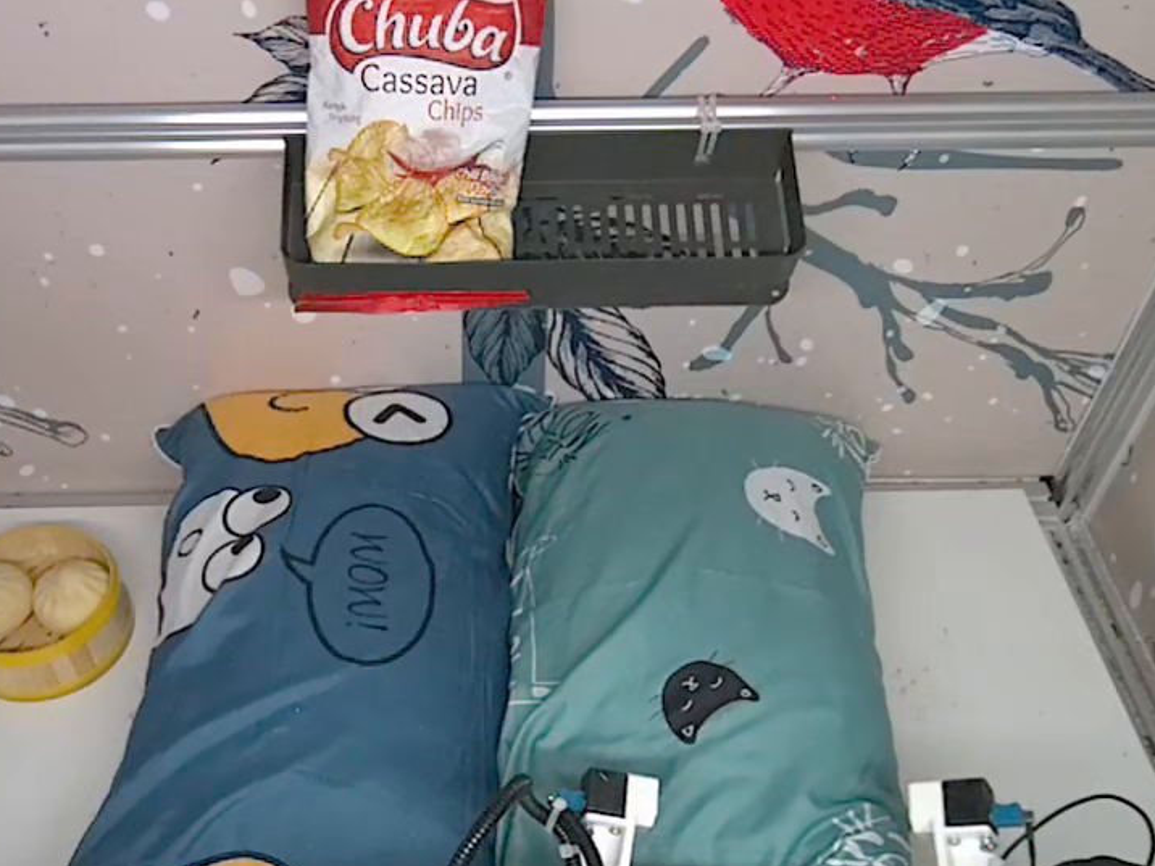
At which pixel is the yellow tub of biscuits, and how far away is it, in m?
(31, 613), 1.086 m
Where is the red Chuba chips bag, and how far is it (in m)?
(428, 47), 0.842 m
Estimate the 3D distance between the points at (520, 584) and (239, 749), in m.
0.292
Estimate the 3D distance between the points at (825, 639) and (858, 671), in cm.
4.2
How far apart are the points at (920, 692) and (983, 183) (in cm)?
45.4
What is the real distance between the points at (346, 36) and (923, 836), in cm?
67.1
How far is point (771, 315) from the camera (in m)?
1.134
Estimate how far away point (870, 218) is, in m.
1.046
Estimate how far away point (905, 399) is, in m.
1.208
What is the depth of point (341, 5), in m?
0.841
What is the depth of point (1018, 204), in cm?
103.2
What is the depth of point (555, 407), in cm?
118.6
